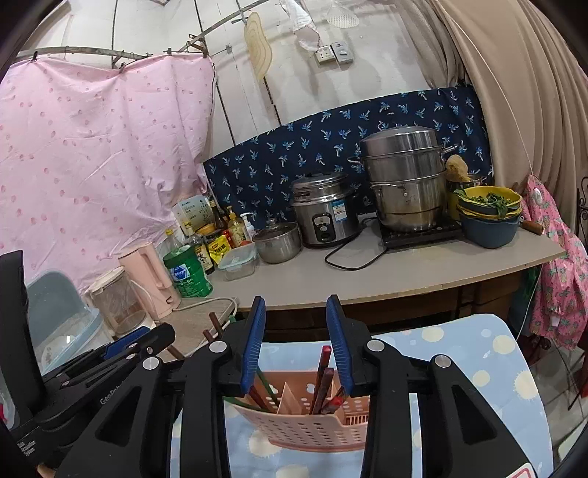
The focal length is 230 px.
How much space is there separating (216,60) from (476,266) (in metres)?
1.574

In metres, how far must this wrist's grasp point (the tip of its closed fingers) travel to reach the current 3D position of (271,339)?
0.778

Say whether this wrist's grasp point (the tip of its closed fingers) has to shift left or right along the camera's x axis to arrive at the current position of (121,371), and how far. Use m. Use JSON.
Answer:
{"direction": "left", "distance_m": 0.093}

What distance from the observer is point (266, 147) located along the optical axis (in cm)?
102.6

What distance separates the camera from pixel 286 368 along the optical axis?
0.431m

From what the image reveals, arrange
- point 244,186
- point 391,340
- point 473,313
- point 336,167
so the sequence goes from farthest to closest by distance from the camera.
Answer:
1. point 244,186
2. point 336,167
3. point 473,313
4. point 391,340

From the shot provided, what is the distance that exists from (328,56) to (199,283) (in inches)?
46.39

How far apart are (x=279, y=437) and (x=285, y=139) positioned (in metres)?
1.077

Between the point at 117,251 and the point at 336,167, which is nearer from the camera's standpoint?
the point at 117,251

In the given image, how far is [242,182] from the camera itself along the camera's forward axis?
3.797 feet

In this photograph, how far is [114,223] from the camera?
0.629 metres

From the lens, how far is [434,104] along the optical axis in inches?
28.77

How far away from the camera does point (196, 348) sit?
459 millimetres

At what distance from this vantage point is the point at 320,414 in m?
0.187

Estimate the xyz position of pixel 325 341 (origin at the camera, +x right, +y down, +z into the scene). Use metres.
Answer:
(0.067, 0.213, 0.480)

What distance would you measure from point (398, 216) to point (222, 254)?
2.407ft

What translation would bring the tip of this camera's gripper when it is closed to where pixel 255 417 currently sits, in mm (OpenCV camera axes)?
(-51, 176, 93)

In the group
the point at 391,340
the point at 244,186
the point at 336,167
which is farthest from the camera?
the point at 244,186

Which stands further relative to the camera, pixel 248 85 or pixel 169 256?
pixel 248 85

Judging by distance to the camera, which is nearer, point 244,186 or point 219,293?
point 219,293

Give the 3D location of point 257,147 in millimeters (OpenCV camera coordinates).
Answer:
(-186, -487, 1038)

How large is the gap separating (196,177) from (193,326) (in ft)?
2.753

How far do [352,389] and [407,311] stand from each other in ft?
2.223

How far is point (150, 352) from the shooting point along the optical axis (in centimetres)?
12.6

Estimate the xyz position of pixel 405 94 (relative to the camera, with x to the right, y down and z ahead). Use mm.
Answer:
(486, -671, 752)

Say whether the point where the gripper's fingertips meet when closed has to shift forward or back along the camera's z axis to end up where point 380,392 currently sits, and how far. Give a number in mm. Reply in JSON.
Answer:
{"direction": "back", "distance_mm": 75}

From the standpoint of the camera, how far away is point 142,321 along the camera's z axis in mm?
528
